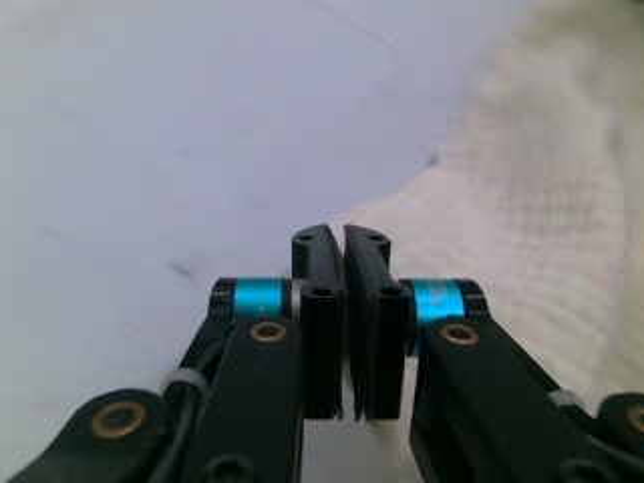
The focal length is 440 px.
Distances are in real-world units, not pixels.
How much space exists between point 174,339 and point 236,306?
0.254 ft

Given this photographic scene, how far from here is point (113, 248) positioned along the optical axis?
0.17 metres

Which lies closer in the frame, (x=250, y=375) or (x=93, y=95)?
(x=250, y=375)

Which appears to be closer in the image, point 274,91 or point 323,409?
point 323,409

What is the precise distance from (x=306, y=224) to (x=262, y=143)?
0.159 feet

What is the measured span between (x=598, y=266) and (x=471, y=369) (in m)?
0.13

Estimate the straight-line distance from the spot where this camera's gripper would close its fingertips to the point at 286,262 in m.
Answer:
0.06

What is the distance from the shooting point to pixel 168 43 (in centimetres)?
23.6

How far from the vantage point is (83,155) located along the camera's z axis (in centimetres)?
19.1

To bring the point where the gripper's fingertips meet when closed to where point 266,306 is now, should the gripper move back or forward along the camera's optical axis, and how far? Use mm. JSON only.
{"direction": "back", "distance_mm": 29}

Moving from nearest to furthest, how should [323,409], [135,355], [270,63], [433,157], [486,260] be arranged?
[323,409] → [135,355] → [486,260] → [433,157] → [270,63]

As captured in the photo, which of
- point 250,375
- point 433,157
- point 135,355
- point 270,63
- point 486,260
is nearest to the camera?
point 250,375

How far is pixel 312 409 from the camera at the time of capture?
82mm

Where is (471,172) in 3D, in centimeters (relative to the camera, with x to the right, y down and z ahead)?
(6.5, -3.1, 19.6)

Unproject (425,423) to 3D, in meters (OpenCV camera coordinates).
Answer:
(0.017, 0.031, 0.075)

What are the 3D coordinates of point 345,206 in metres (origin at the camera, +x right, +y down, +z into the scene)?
(0.009, -0.015, 0.185)

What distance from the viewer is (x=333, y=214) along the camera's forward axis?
0.18 m

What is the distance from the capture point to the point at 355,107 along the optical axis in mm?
217

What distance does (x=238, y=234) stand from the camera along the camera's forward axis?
17.5 cm

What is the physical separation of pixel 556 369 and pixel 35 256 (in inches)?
7.46

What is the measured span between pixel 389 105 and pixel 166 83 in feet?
0.37

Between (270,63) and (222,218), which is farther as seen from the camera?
(270,63)

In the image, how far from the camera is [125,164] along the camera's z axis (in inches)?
7.47

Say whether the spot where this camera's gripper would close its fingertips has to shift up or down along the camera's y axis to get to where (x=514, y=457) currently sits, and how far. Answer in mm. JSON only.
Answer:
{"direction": "down", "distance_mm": 17}

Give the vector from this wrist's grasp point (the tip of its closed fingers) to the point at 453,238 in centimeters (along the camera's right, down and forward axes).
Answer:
(5.0, -0.9, 6.3)

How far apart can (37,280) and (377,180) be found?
143mm

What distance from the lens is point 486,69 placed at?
237 millimetres
